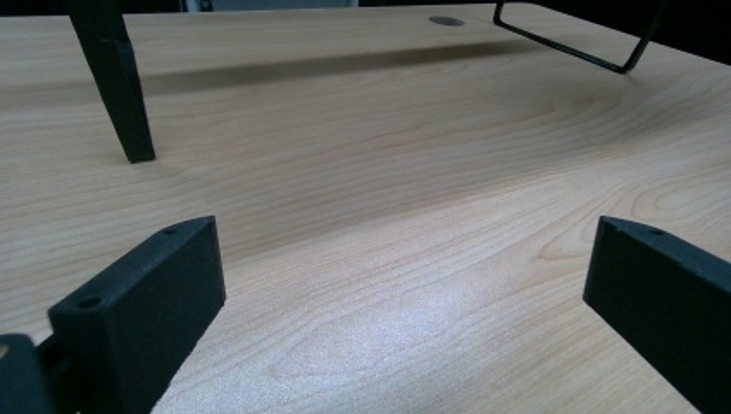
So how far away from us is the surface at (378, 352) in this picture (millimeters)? 101 mm.
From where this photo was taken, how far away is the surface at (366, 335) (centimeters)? 10.5 cm.
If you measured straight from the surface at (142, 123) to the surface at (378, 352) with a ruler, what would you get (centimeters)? 12.6 cm.
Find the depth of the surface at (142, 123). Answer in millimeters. 147 mm.
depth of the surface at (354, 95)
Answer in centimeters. 23.1 cm.
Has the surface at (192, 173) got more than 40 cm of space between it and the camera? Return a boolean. False
